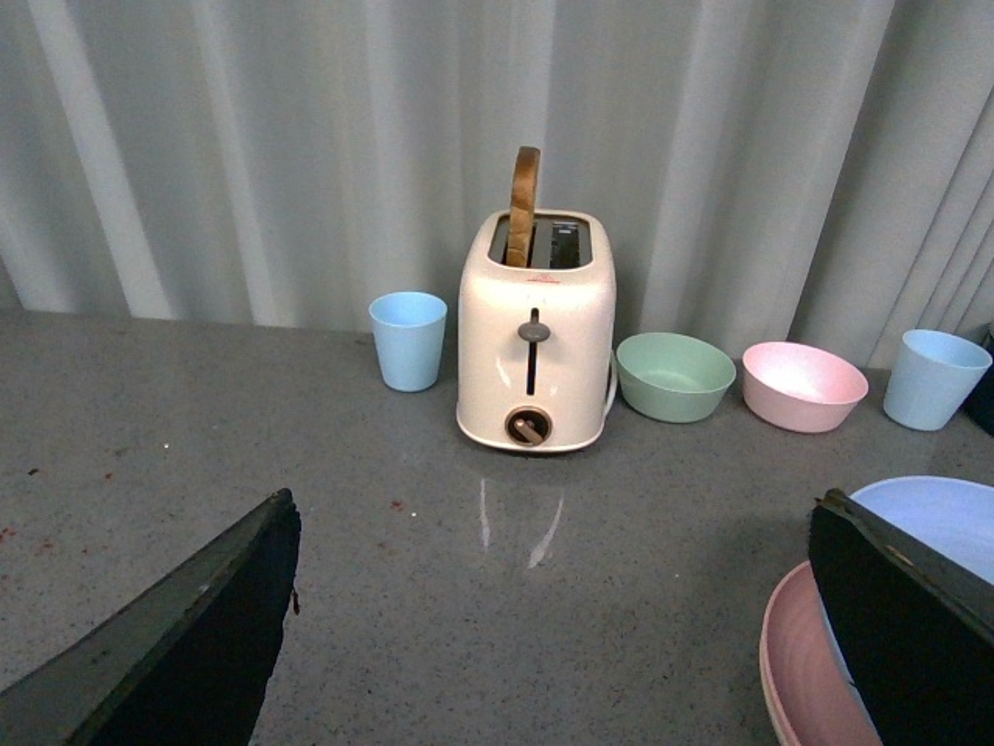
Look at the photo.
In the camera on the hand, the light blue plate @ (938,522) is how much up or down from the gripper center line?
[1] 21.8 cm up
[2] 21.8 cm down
2

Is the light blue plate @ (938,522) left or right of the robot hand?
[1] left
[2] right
2

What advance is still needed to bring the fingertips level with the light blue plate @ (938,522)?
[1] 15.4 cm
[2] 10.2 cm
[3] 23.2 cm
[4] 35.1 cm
3

